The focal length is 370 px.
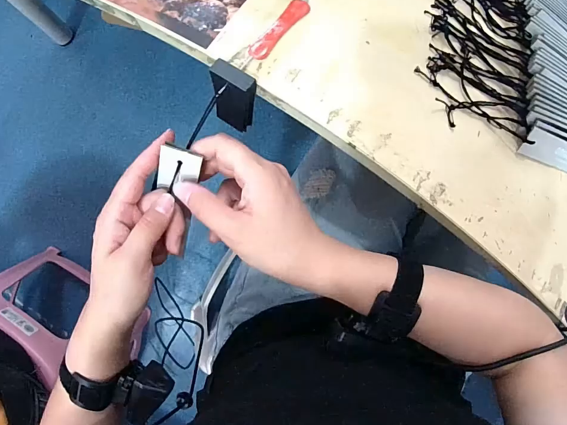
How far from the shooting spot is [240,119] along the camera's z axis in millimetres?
353

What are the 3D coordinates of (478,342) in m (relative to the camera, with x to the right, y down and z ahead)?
(0.145, 0.093, 0.231)

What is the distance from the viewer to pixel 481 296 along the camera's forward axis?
0.769 feet

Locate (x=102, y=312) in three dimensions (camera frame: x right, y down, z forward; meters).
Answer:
(-0.130, 0.071, 0.234)

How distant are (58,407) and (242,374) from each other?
0.655 feet

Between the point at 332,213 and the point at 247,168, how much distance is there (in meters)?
0.189

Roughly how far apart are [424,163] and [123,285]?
240mm

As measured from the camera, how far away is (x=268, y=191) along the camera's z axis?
0.241 m

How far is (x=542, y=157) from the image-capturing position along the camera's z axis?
0.923 feet

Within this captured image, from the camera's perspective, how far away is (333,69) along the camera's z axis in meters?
0.263

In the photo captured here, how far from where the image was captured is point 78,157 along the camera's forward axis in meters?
0.920

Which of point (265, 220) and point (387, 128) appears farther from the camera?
point (387, 128)

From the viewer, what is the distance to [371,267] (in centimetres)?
25.4

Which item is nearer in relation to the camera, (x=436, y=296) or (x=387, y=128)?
(x=436, y=296)

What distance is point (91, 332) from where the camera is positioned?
23.8 centimetres

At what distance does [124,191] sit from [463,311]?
257mm

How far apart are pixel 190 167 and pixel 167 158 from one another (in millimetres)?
19

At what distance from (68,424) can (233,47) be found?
1.168ft

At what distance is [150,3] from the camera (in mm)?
243

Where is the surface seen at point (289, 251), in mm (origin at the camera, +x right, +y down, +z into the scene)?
(4, 26, 243)
